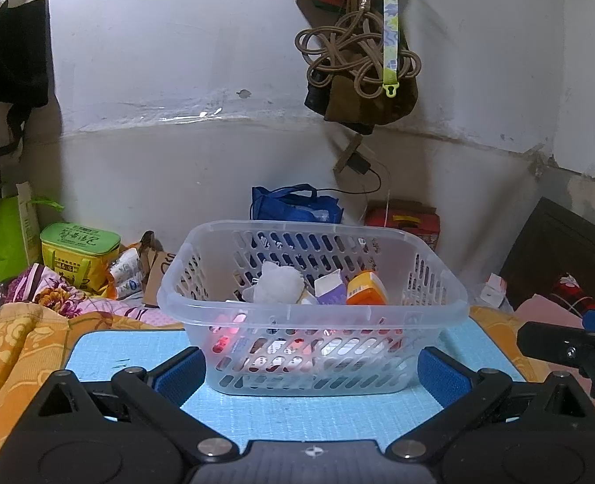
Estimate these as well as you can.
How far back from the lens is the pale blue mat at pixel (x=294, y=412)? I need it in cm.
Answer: 29.3 centimetres or so.
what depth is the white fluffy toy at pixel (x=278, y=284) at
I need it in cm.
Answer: Roughly 38.7 centimetres.
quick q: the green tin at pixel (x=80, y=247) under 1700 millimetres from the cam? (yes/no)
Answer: yes
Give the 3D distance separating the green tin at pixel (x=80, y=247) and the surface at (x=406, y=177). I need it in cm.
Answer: Roughly 105.8 centimetres in a straight line.
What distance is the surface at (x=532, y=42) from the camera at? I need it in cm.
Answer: Close to 82.3 centimetres.
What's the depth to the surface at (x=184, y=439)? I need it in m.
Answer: I'd say 0.058 metres.
